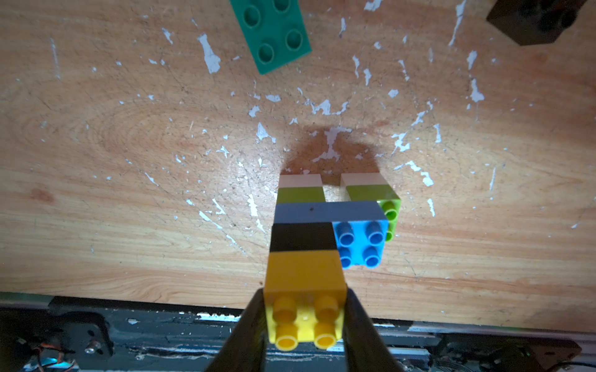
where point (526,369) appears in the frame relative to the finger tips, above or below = below
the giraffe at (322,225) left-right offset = 0.011m right
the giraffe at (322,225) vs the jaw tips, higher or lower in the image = higher
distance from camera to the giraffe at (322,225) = 0.109m
